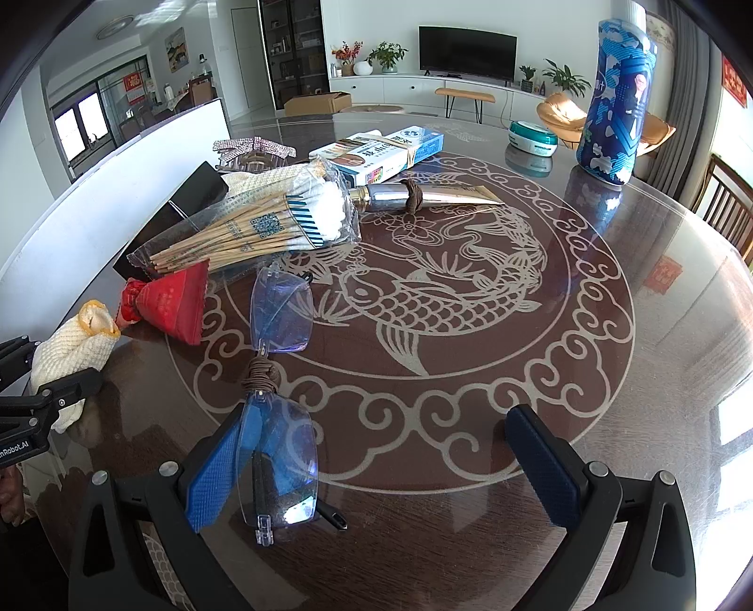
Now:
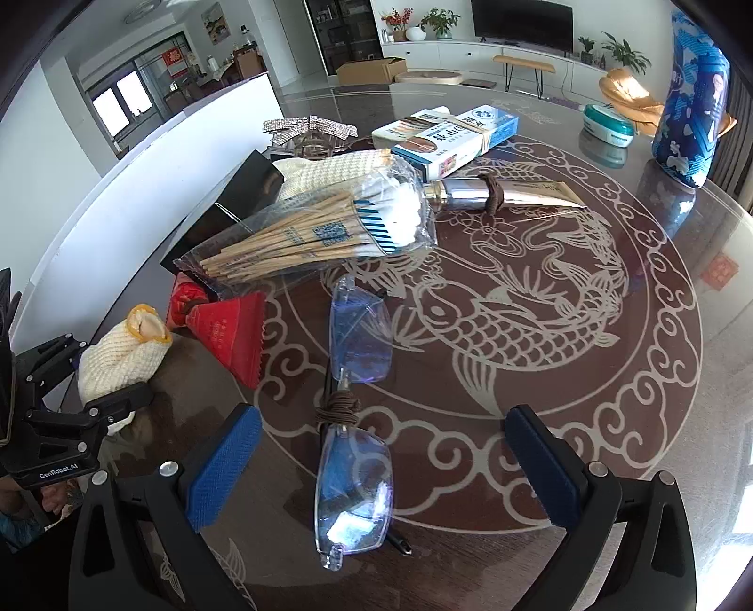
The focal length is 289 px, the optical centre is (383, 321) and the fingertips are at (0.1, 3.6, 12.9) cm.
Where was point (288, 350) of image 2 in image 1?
[226, 336]
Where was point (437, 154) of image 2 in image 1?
[365, 167]
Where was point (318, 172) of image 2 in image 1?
[259, 182]
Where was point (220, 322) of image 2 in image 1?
[167, 292]
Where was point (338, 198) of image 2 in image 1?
[273, 195]
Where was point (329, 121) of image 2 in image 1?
[272, 143]
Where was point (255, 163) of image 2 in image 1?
[204, 172]
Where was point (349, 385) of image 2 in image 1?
[268, 353]
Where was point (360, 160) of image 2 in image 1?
[295, 171]
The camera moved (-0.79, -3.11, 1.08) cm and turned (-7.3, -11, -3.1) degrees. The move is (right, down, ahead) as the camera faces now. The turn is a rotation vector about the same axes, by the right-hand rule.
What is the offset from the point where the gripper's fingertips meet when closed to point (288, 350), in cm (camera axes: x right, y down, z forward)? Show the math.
Same point in image 1: (226, 336)
Lens distortion: significant, but it mostly cancels in the depth
Without the rotation = (226, 336) rotated by (7.3, 11, 3.1) degrees = (292, 293)
Disparity in y = 293 - 350 = -57 px
Pixels from centre = 293 - 321 = -28 px
Depth = (focal length * move down - pixels from centre * move ahead) / disparity = (289 * (-3.11) - (-28) * 1.08) / (-57) = (-898.79 - (-30.24)) / (-57) = -868.55 / (-57) = 15.2 cm
Right of the camera ~ -5.2 cm
Down from the camera ~ 1.6 cm
From the fingertips = (right, down, depth) - fingertips = (-5.2, 1.6, 15.2) - (0.1, 3.6, 12.9) = (-5.3, -2.0, 2.3) cm
Between the fingers? no
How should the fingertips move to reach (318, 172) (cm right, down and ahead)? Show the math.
Same point in image 1: (259, 182)
Lens distortion: too large to triangulate
Depth by eye ~ 17.2 cm
Right of the camera ~ -4.3 cm
Down from the camera ~ -10.0 cm
From the fingertips = (right, down, depth) - fingertips = (-4.3, -10.0, 17.2) - (0.1, 3.6, 12.9) = (-4.4, -13.6, 4.3) cm
Between the fingers? no
